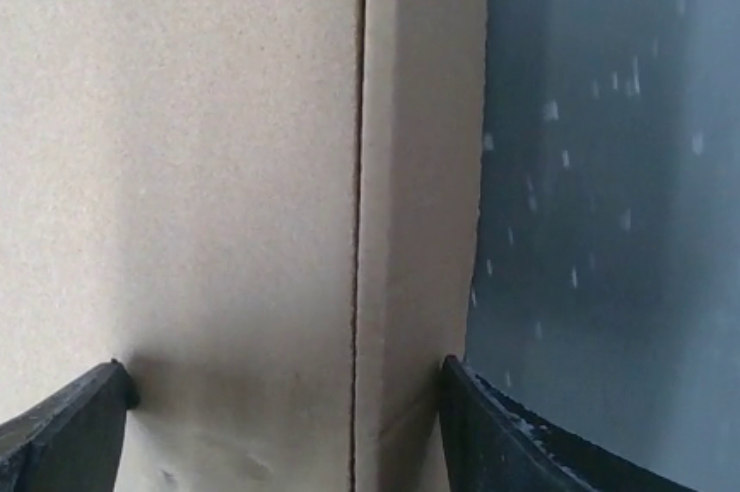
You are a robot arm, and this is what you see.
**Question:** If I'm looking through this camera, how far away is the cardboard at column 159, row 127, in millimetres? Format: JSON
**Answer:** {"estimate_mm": 132}

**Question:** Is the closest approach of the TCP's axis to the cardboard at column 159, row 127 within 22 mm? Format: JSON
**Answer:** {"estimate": false}

